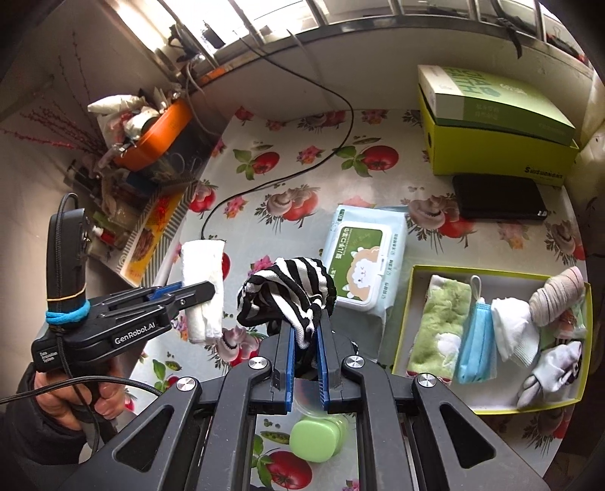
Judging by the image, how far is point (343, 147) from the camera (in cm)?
40.7

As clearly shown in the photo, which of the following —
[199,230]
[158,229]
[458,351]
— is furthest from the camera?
[158,229]

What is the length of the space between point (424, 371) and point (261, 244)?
11.91 inches

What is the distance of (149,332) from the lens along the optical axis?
131mm

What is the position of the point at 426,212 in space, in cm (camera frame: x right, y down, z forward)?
(17.5, -6.2, 29.0)

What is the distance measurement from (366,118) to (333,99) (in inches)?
3.23

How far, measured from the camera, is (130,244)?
0.595 m

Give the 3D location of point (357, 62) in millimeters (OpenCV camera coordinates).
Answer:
(104, -365, 314)

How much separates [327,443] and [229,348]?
21.0 centimetres

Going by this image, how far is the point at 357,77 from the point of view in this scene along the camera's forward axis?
13.68 inches

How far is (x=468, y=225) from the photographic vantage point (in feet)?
0.839

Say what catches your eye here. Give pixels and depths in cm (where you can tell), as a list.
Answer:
- closed green-yellow carton [491,128]
- orange basket [155,132]: 42.7 cm
- green cloth [440,325]: 19.5 cm
- green lidded container [317,438]: 17.4 cm
- beige rolled sock [555,295]
- black wallet [498,196]

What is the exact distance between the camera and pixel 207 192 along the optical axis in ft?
1.566

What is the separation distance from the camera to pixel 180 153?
0.555m

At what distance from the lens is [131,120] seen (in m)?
0.408

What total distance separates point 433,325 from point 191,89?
0.703 meters

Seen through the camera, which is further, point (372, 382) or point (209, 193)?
point (209, 193)

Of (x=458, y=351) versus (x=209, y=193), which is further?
(x=209, y=193)
